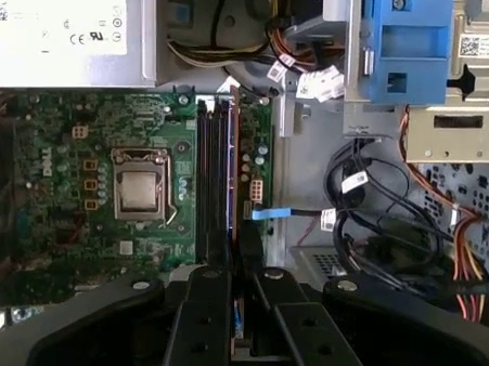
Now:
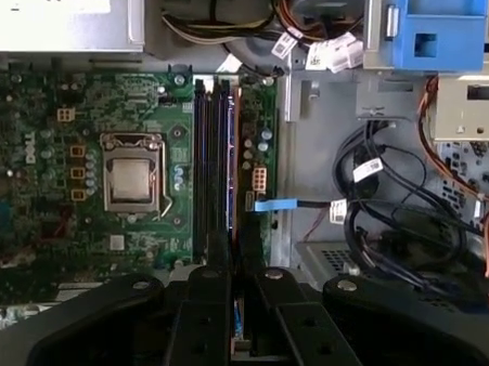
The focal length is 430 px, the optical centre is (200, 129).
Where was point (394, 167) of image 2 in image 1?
[379, 179]
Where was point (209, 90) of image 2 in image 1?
[211, 110]
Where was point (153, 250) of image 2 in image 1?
[159, 255]
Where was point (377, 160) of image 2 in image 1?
[363, 173]
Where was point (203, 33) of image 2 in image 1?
[205, 57]
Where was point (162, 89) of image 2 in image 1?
[167, 108]
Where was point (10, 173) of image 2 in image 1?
[29, 185]
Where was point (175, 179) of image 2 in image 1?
[179, 190]
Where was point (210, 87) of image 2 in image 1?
[212, 107]
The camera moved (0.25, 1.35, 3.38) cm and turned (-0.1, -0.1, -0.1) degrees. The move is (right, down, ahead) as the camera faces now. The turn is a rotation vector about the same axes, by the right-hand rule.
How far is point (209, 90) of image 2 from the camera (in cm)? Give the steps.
In image 1: (211, 110)
Lens distortion: small
Without the rotation = (211, 110) rotated by (0.1, 0.1, 0.1) degrees = (212, 109)
Parallax in y = 109 - 90 = 19 px
Pixels from centre = 109 - 129 = -20 px
Depth = (focal length · move down - pixels from centre · move ahead) / parallax = (430 · 1.35 - (-20) · 3.38) / 19 = (580.5 - (-67.6)) / 19 = 648.1 / 19 = 34.1 cm
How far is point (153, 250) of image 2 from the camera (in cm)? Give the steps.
In image 1: (159, 255)
Lens distortion: small
Without the rotation = (159, 255) rotated by (0.1, 0.1, 0.1) degrees = (160, 254)
Parallax in x = 160 - 153 = 7 px, too small to triangulate
Depth by eye ≈ 36.7 cm
